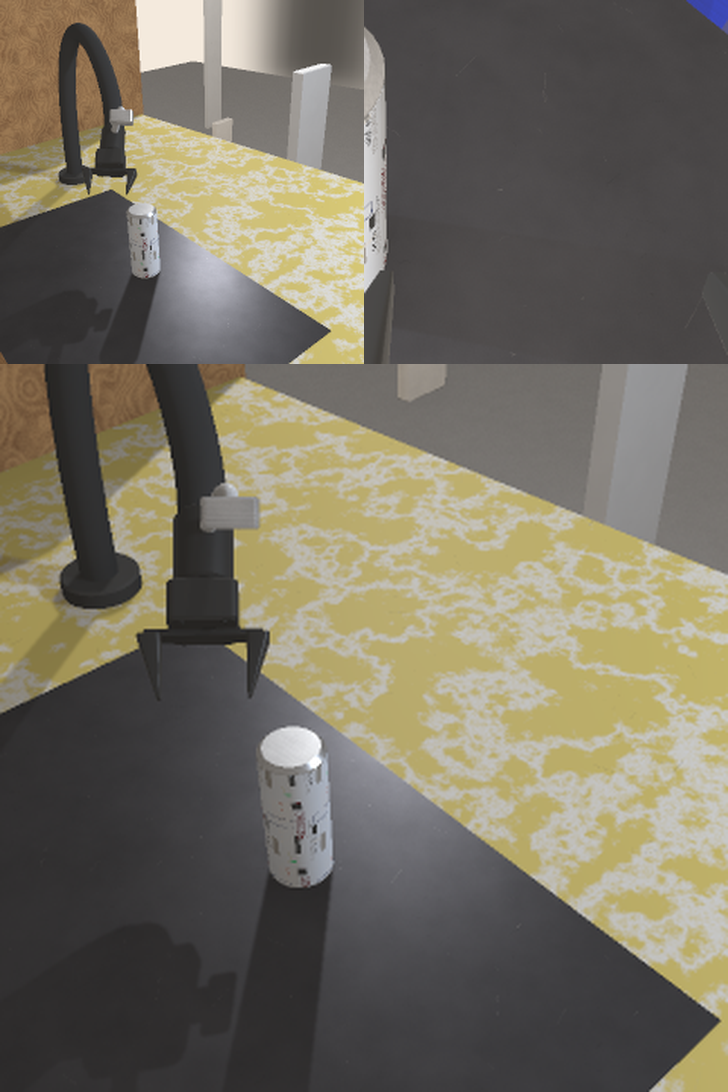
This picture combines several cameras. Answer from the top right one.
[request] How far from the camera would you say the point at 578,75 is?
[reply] 35.0 cm.
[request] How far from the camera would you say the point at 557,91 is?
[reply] 34.1 cm.
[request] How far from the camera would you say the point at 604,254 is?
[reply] 29.3 cm.
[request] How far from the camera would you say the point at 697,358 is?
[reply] 27.7 cm.
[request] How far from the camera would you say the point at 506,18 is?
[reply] 36.3 cm.
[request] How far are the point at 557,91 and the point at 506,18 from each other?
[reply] 6.2 cm.
